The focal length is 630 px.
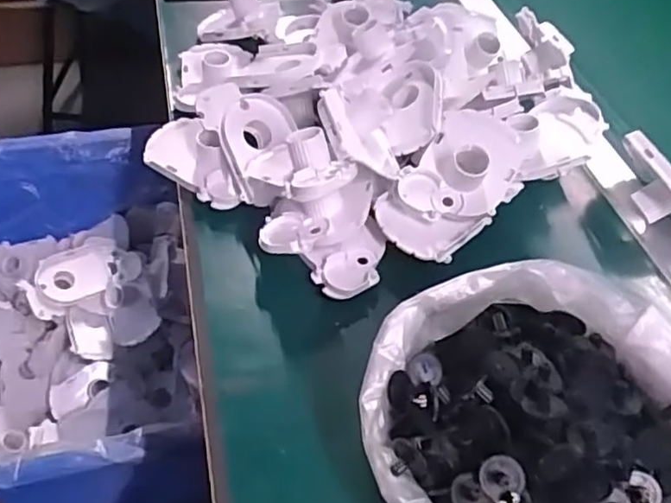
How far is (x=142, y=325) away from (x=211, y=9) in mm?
357

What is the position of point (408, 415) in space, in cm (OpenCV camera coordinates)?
(3.7, 8.4, 33.2)

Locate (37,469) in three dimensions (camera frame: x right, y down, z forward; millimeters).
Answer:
(-236, 172, 497)

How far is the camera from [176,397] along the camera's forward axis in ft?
2.41

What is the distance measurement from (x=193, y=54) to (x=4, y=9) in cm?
129.4

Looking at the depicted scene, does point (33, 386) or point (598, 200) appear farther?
point (33, 386)

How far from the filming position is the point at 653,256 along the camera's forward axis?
510mm

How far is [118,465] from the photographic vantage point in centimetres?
51.9

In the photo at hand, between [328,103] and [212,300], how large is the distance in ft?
0.55

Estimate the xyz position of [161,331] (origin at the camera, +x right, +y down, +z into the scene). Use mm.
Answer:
(-210, 96, 757)

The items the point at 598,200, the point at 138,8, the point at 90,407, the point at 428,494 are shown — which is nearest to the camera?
the point at 428,494

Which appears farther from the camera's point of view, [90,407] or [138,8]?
[138,8]

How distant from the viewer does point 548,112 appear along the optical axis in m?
0.54

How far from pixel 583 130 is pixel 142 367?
1.859 feet

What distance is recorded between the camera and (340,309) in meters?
0.43

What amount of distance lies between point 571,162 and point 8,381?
663 mm

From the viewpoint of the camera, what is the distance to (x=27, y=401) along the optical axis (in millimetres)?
743

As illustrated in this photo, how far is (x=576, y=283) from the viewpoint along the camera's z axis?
1.128 ft

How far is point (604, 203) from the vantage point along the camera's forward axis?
550 millimetres

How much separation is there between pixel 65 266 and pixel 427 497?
56.1 centimetres

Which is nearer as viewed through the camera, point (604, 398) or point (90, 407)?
point (604, 398)

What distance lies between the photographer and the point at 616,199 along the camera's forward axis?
0.54 metres

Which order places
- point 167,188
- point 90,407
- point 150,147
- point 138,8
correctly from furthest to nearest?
point 138,8 → point 167,188 → point 90,407 → point 150,147
